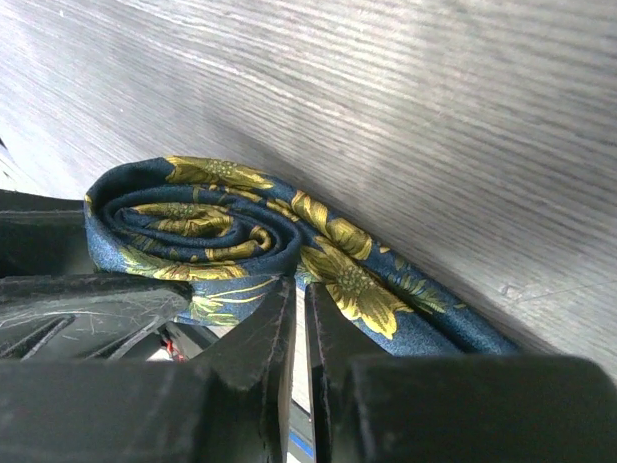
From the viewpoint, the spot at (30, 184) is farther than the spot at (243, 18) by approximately 35.1 cm.
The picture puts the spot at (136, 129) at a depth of 20.5 cm.
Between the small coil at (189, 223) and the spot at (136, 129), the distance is 9.4 cm.
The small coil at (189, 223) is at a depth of 13.6 cm.
